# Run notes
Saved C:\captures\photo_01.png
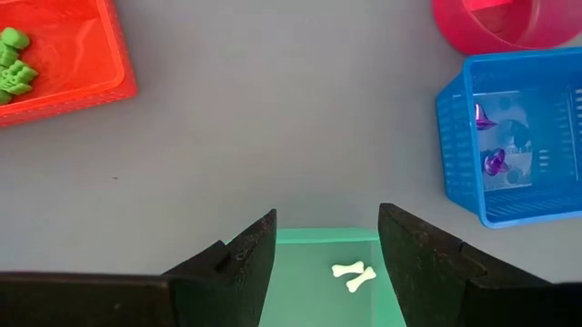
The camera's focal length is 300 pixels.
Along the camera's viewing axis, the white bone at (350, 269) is 9.2 inches out.
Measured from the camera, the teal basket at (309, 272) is 9.2 inches away.
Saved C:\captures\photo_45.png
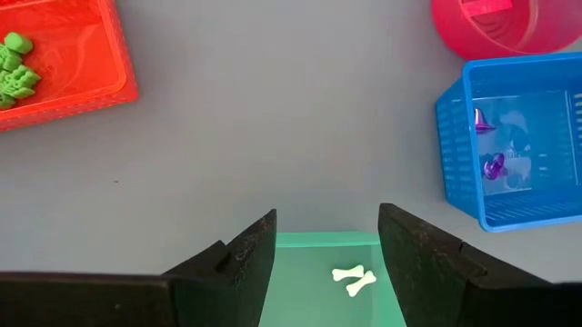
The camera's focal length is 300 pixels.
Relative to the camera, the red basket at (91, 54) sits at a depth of 8.6 inches.
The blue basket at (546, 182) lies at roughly 10.0 inches from the camera.
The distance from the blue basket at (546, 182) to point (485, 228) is 4.6 inches.
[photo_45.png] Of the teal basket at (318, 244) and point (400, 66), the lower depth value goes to the teal basket at (318, 244).
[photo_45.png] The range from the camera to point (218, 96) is 9.1 inches.
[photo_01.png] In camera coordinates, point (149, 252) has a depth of 8.8 inches.
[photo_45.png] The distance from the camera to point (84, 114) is 8.7 inches.
